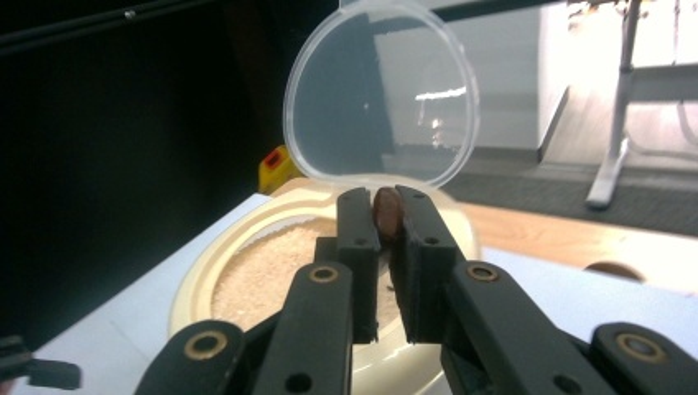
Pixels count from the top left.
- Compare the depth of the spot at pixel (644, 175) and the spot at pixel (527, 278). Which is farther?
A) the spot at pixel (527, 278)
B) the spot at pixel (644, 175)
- B) the spot at pixel (644, 175)
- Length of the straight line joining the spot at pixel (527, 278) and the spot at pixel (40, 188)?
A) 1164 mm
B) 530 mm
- A) 1164 mm
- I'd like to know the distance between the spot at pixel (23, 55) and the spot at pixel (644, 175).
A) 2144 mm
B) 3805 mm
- A) 2144 mm
